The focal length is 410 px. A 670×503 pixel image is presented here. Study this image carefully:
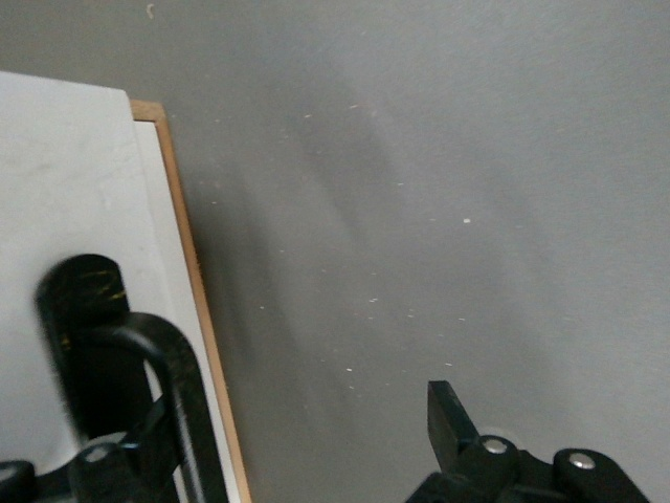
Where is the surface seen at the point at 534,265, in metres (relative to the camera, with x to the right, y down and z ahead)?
(0.113, 0.006, 0.233)

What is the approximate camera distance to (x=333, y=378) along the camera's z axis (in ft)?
0.955

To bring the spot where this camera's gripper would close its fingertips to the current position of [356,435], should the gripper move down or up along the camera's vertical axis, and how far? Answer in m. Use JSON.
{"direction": "down", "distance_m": 0.070}

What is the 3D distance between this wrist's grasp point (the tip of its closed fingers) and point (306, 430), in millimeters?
163

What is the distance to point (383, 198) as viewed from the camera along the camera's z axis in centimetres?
24.7

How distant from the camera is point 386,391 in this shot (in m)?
0.282

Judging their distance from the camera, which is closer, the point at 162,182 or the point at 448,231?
the point at 448,231

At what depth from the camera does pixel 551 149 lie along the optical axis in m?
0.215

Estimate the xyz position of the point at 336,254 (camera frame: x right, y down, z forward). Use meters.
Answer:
(-0.001, -0.001, 0.266)

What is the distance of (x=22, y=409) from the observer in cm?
13.0

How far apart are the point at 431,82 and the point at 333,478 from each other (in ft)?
0.951

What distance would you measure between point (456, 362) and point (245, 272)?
15.6 centimetres

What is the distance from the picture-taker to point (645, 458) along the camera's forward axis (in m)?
0.244

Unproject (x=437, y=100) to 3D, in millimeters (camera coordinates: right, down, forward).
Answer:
(55, -86, 224)

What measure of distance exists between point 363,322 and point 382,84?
0.149 m

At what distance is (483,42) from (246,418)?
0.306 metres

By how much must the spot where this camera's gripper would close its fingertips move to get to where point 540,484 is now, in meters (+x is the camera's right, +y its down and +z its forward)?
(0.060, -0.006, -0.065)

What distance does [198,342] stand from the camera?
292mm

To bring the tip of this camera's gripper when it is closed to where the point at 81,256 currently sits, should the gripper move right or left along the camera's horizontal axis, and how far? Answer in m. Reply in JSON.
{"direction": "left", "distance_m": 0.081}

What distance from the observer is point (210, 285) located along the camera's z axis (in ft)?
0.983

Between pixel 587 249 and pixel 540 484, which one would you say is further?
pixel 587 249

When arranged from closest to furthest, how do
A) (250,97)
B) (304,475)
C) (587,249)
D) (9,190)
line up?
(9,190) → (587,249) → (250,97) → (304,475)

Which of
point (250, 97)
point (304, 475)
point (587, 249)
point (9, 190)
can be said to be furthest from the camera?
point (304, 475)

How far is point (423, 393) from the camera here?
0.274 m

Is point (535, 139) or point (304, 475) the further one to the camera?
point (304, 475)

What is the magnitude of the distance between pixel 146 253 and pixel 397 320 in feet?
0.520

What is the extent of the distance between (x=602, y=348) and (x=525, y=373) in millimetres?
46
